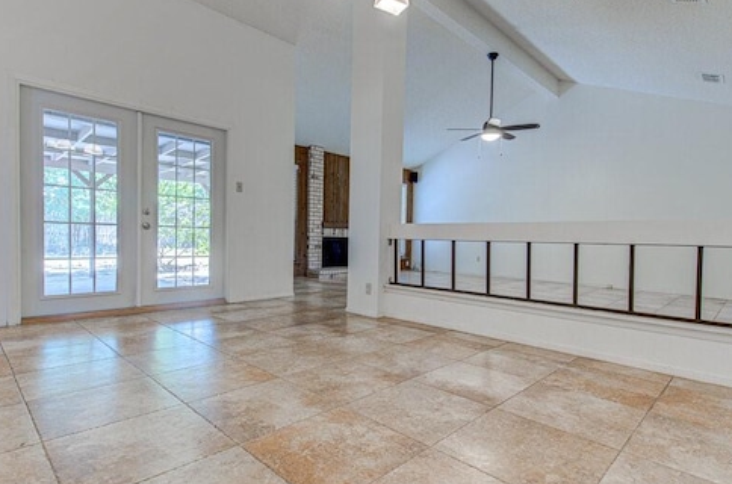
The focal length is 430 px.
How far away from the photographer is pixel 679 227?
8.99 feet

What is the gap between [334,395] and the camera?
7.24ft

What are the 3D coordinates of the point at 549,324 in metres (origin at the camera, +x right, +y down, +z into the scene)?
(1.41, 0.63, 3.25)

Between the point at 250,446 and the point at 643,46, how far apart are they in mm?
5477

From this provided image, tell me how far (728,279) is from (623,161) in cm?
235

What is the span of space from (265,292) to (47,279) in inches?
87.8

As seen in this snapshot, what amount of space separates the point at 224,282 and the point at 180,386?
2876mm

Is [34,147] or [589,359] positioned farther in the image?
[34,147]

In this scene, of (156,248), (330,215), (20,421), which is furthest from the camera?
(330,215)

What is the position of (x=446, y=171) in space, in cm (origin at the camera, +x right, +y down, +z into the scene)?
(189, -164, 1002)

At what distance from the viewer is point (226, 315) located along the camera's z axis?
4268 millimetres

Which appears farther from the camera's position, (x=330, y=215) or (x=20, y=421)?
(x=330, y=215)

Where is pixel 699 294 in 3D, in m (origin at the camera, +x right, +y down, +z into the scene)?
(2.05, 0.32, 2.61)

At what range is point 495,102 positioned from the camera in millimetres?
8341

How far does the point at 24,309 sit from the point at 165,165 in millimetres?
1866

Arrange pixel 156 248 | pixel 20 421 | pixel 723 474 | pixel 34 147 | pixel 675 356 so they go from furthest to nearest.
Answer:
pixel 156 248 > pixel 34 147 > pixel 675 356 > pixel 20 421 > pixel 723 474

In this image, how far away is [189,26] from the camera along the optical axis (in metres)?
4.62

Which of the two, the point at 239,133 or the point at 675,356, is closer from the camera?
the point at 675,356

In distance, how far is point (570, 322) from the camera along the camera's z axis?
314 cm

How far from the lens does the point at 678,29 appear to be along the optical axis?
3.97m

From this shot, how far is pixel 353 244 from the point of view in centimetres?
457

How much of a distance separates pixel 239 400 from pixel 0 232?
2.90 meters

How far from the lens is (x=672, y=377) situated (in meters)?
2.62
